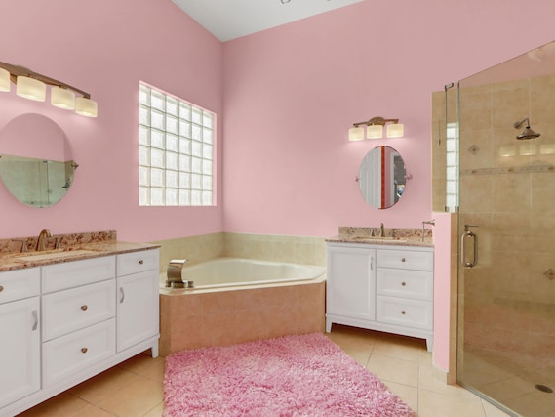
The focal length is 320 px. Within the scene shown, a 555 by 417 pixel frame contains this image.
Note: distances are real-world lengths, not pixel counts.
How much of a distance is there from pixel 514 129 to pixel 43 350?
315 centimetres

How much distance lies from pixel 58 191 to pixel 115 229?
0.55 meters

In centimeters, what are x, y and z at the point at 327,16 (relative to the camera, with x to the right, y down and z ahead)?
(54, -208, 342)

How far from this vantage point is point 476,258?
6.83ft

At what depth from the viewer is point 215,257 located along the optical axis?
12.6 ft

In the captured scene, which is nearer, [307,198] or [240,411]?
[240,411]

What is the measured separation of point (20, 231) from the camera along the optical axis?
82.8 inches

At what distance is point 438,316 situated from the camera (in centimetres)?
216

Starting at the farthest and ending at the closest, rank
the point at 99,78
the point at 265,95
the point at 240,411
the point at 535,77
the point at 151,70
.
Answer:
the point at 265,95
the point at 151,70
the point at 99,78
the point at 535,77
the point at 240,411

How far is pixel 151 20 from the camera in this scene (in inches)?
120

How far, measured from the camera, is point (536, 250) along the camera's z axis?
2.11 metres

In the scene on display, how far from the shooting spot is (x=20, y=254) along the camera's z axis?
1.99m

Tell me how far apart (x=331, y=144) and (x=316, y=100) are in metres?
0.52

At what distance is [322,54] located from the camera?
3.45 meters

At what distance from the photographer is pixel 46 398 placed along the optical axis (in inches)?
67.4

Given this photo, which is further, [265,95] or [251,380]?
[265,95]

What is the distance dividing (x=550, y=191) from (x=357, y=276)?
1.49m

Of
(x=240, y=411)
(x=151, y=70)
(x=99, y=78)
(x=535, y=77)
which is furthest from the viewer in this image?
(x=151, y=70)

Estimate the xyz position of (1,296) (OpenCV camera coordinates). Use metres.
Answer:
(-1.31, 0.42, 1.54)

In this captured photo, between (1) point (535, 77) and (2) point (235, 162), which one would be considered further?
(2) point (235, 162)

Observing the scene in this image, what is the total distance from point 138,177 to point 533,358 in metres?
3.31

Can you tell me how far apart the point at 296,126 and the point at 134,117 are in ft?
5.41

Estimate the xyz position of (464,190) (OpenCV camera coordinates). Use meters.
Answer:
(1.27, -0.12, 2.12)
